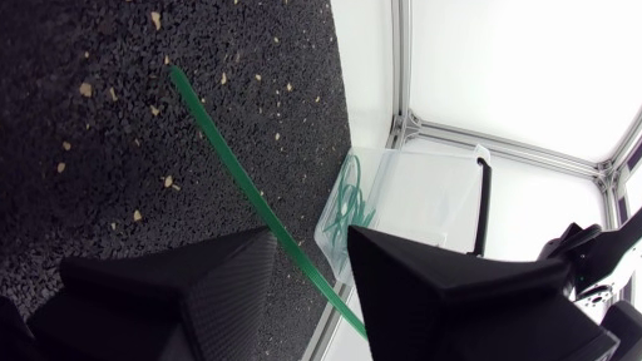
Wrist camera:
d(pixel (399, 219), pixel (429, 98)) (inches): 21
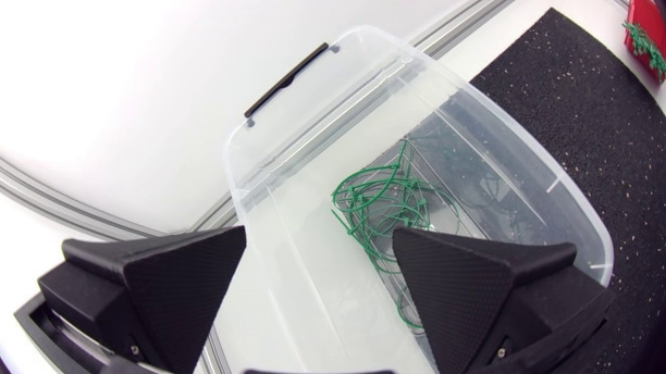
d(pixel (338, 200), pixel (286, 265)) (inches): 7
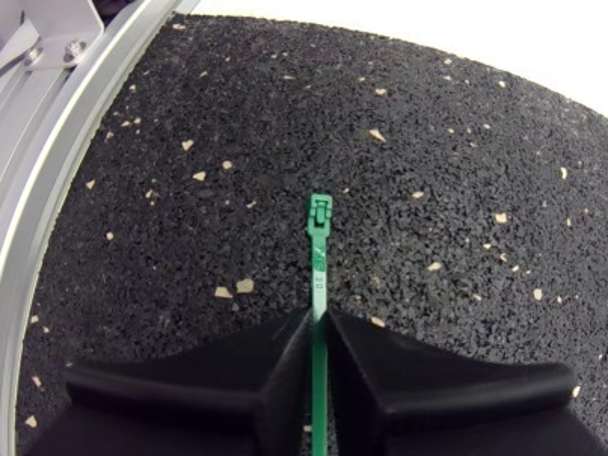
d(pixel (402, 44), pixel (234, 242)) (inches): 5
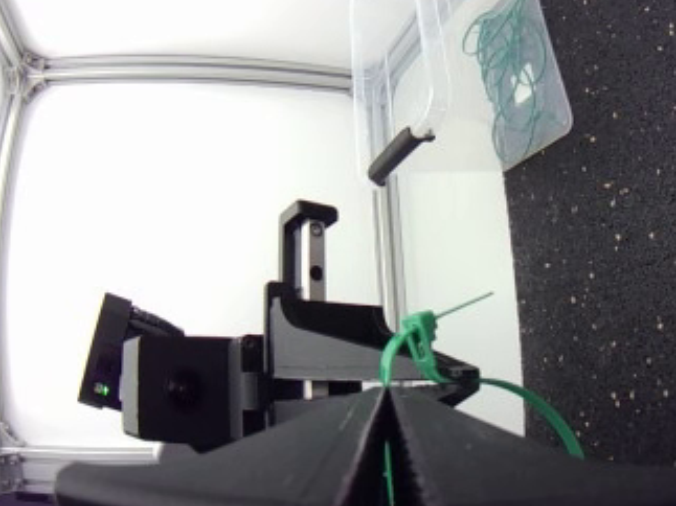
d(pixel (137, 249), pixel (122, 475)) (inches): 32
